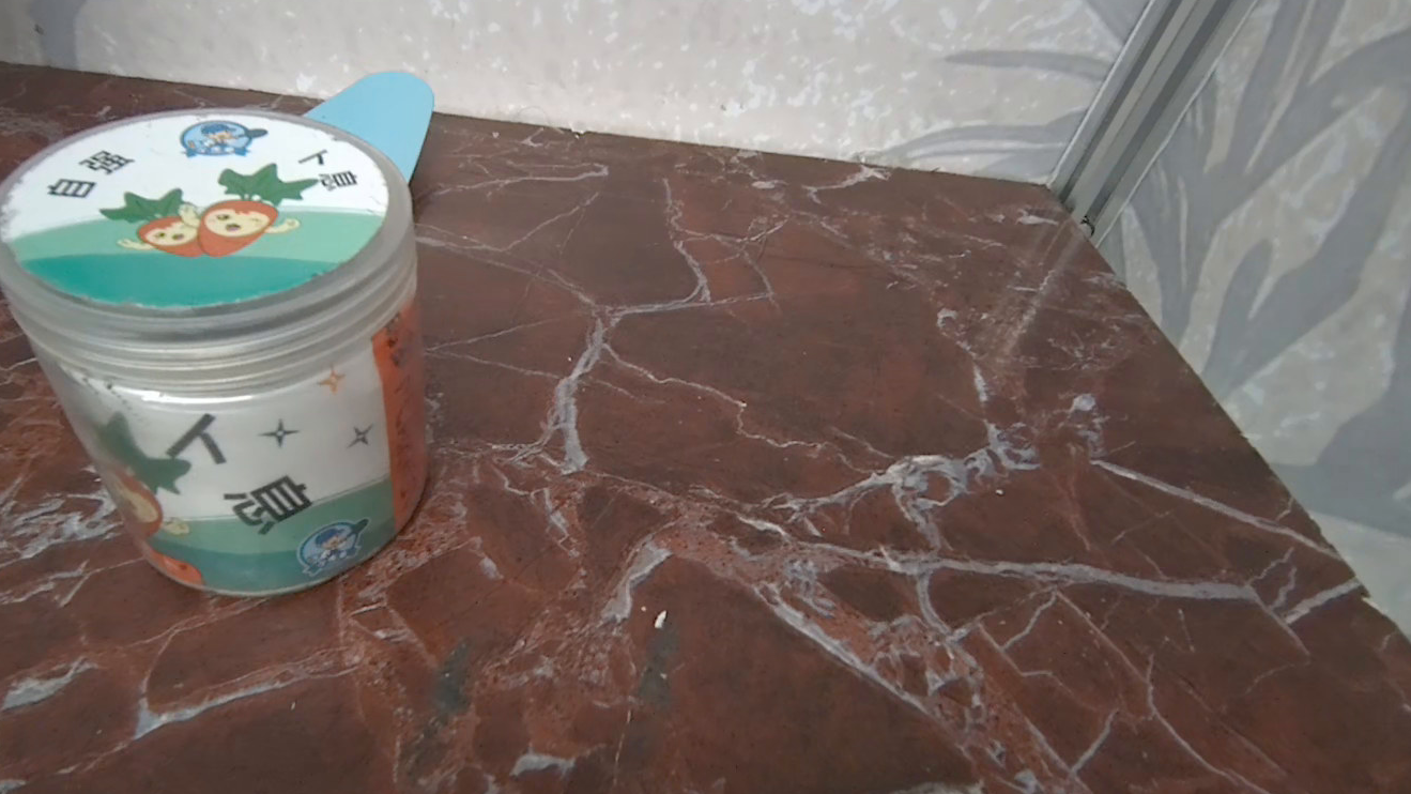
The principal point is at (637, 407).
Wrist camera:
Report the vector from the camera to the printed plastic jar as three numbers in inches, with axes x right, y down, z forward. [-3.3, -1.3, 5.7]
